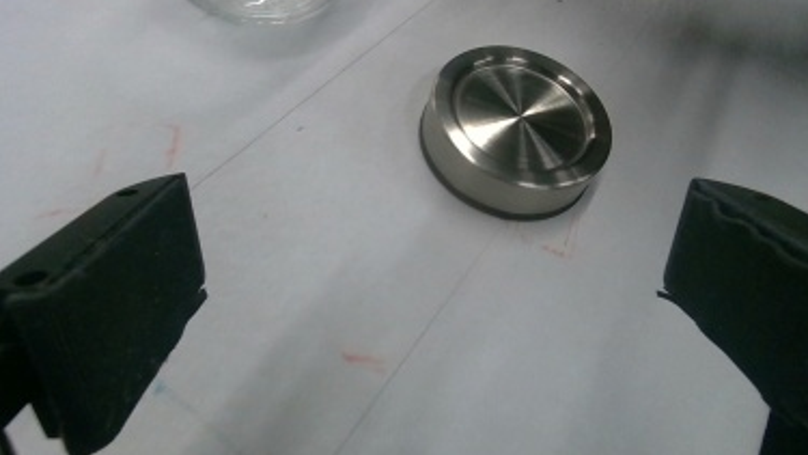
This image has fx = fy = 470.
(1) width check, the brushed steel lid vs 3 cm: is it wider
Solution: yes
